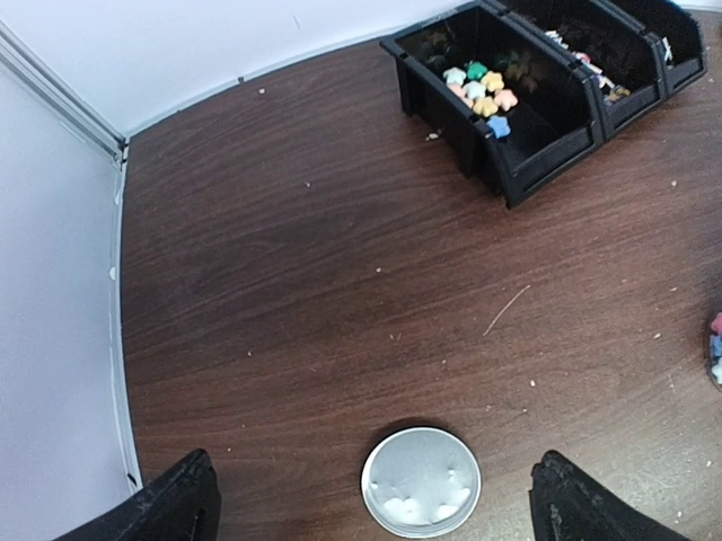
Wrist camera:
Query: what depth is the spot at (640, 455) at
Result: Depth: 23.1 centimetres.
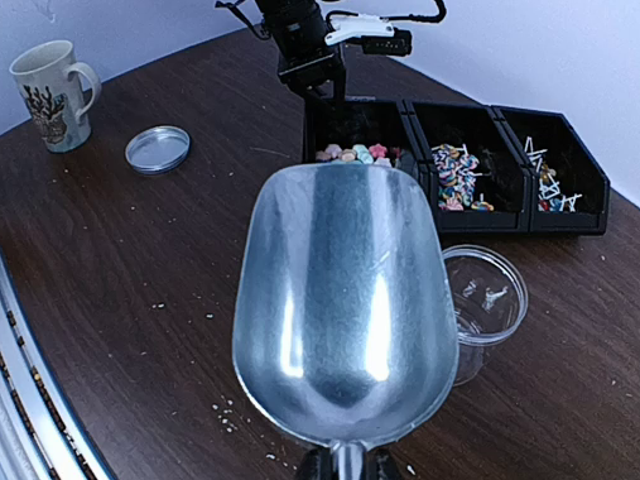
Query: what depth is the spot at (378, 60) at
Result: Depth: 73.8 centimetres.
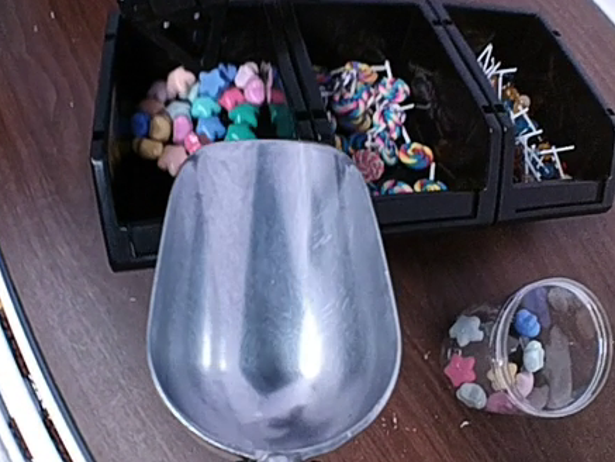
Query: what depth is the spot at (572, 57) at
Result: Depth: 33.5 centimetres.
